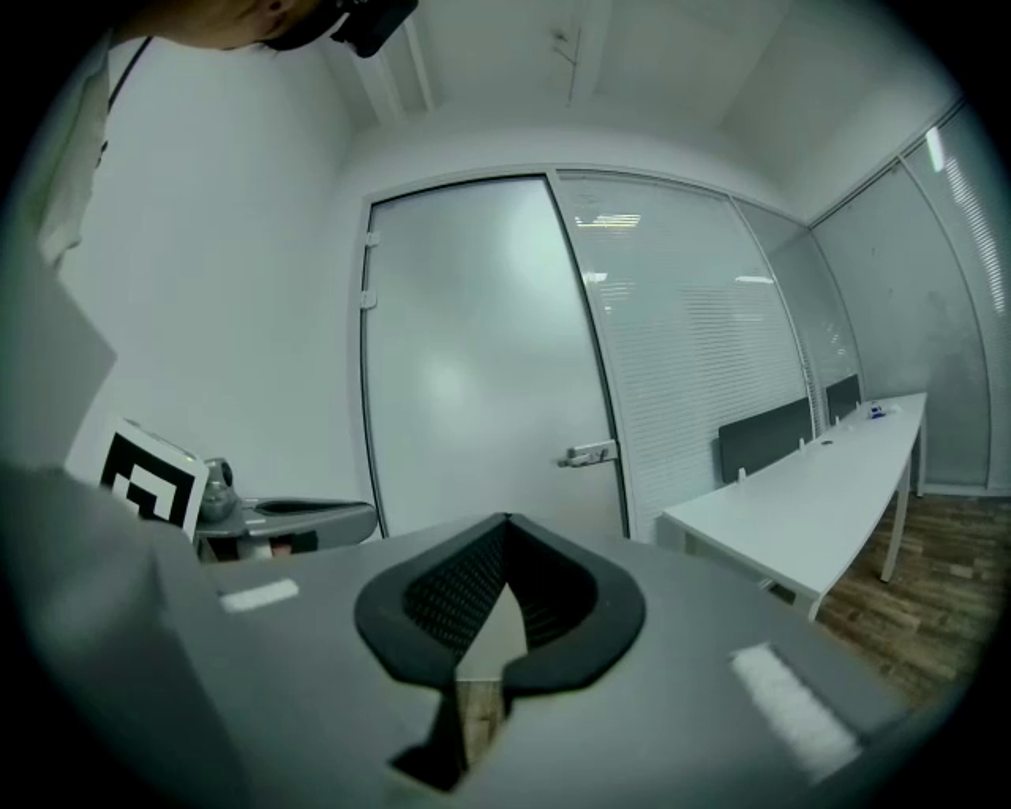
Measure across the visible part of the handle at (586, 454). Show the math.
True size ≈ 19.1 cm
Endpoints: (560, 459), (617, 450)
Apparent size = √((617 - 560)² + (459 - 450)²) = 58 px
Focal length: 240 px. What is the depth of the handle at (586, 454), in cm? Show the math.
Depth = focal length · true size / apparent size = 240 · 19.1 / 58 = 79.0 cm
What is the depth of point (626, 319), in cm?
80.2
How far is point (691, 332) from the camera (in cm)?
79.4
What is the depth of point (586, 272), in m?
0.81
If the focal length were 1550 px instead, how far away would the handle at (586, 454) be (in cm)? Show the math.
Depth = focal length · true size / apparent size = 1550 · 19.1 / 58 = 510.4 cm
